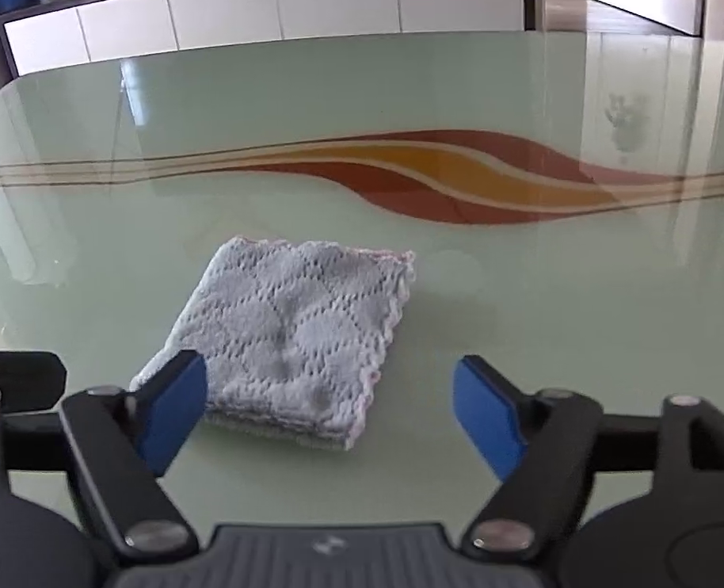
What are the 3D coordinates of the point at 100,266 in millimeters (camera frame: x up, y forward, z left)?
(16, 369, 175)

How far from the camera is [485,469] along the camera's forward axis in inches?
9.24

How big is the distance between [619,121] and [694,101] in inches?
4.34

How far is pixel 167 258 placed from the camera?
36.7 cm

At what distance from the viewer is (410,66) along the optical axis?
1.938 feet

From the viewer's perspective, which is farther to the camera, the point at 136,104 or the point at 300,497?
the point at 136,104

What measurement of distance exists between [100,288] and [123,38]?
1785 millimetres

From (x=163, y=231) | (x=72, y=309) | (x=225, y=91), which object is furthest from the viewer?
(x=225, y=91)

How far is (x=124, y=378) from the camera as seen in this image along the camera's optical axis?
286mm

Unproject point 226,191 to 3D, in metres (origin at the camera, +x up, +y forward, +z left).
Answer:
(0.075, 0.424, 0.101)

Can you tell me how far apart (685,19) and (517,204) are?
89.10 inches

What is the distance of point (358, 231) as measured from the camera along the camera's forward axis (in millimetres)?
371

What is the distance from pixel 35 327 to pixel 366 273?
207 millimetres

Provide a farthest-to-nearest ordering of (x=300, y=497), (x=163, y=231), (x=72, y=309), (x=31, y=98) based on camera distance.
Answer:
1. (x=31, y=98)
2. (x=163, y=231)
3. (x=72, y=309)
4. (x=300, y=497)

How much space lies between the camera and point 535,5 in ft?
5.00

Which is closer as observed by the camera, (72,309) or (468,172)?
(72,309)

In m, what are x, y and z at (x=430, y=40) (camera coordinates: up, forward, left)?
(0.301, 0.658, -0.085)

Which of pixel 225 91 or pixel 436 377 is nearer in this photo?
pixel 436 377

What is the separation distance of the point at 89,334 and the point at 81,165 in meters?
0.25

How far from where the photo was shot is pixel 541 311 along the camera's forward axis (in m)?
0.30

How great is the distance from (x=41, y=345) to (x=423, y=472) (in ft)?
0.76

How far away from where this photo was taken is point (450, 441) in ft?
0.81

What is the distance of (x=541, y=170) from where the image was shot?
16.09 inches
